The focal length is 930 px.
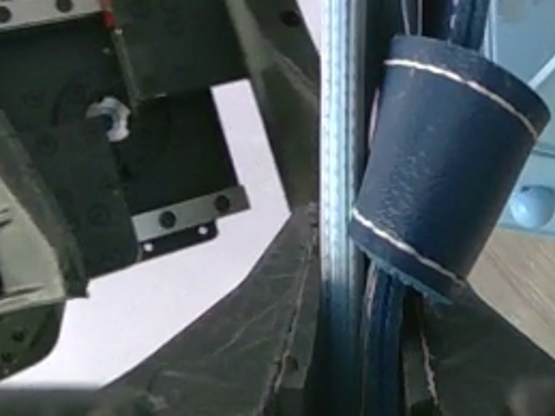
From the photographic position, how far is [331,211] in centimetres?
10.4

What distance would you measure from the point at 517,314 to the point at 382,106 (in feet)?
1.25

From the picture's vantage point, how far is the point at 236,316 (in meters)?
0.10

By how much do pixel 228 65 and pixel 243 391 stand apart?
0.807 feet

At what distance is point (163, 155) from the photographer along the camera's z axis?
31.9 cm

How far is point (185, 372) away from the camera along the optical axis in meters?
0.09

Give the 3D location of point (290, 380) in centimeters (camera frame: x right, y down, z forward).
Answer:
(0.1, 1.5, 8.4)

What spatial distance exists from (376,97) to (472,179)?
0.02 m

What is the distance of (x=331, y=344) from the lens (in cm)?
10.1

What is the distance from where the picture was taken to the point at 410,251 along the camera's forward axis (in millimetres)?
96

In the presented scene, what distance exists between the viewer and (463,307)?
0.10 meters

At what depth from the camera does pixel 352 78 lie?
0.348 feet

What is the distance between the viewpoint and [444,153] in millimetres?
95

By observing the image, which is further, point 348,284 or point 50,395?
point 348,284

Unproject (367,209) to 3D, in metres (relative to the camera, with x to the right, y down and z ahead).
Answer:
(0.010, 0.000, 0.098)

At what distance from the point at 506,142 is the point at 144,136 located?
0.23 m

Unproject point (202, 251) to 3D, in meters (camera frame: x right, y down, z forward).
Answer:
(-0.064, 0.038, 0.846)

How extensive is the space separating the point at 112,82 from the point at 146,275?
1.802ft

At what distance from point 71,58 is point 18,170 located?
8.3 cm
